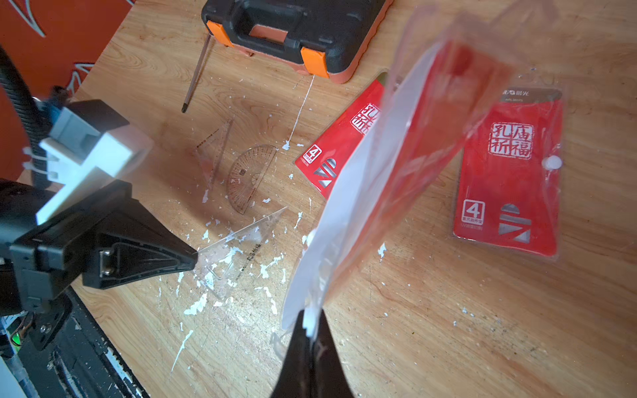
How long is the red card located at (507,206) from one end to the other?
16.5 centimetres end to end.

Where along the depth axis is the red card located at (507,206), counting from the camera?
Depth: 21.8 centimetres.

